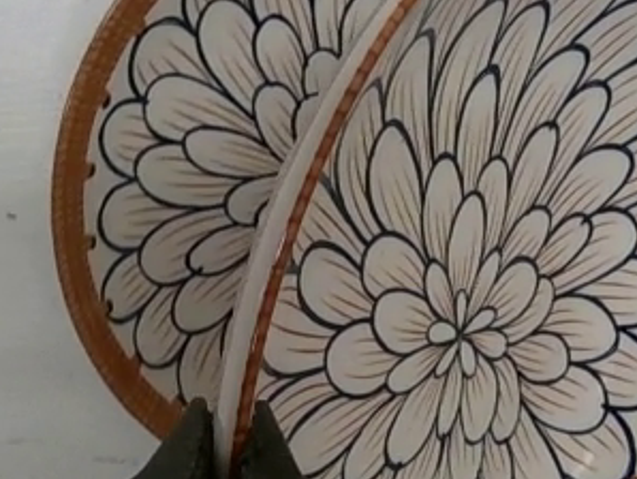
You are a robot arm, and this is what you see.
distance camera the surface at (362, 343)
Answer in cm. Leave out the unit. 18.3
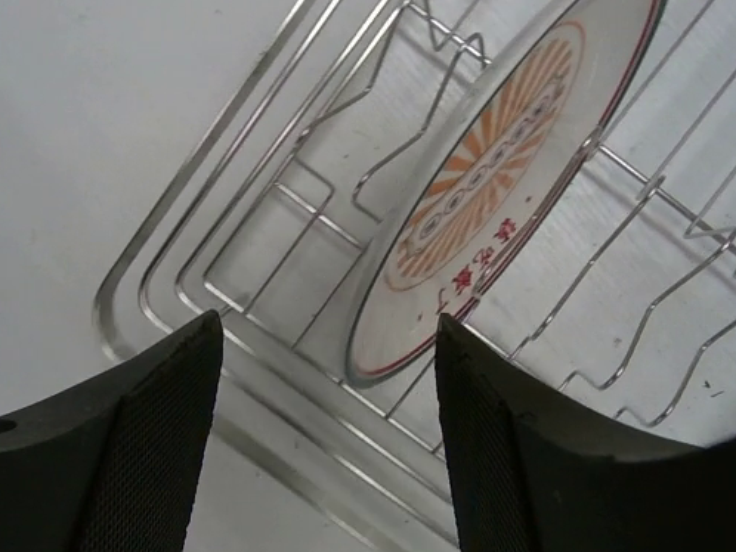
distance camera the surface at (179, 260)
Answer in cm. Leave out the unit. 31.5
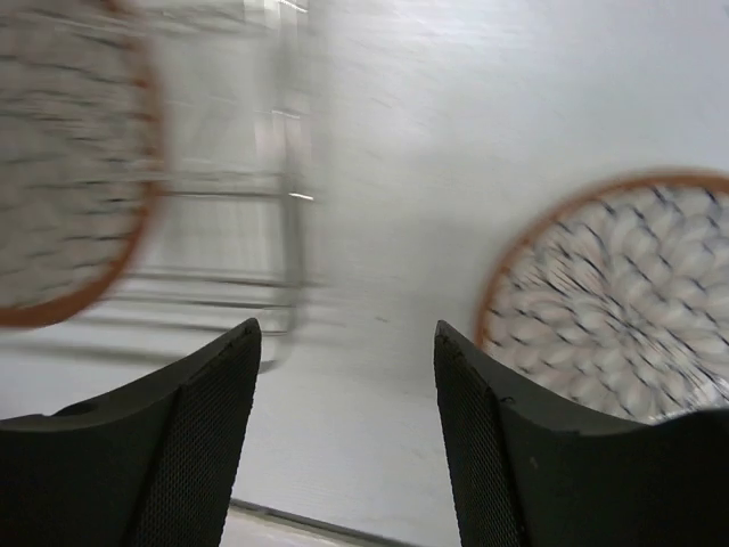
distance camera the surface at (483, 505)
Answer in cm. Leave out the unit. 8.6
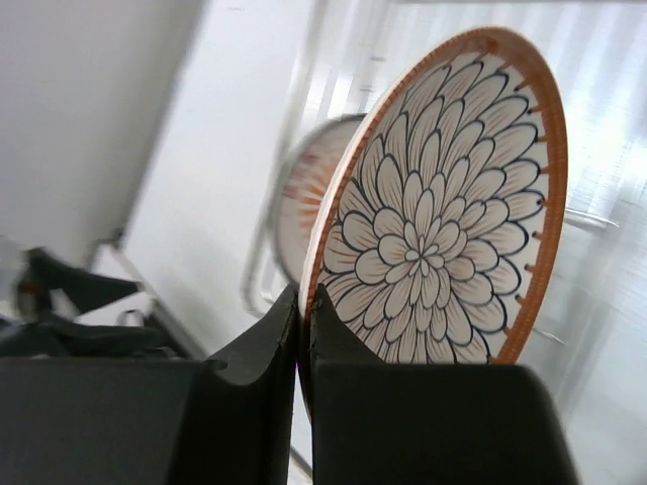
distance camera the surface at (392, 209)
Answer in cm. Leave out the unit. 18.4
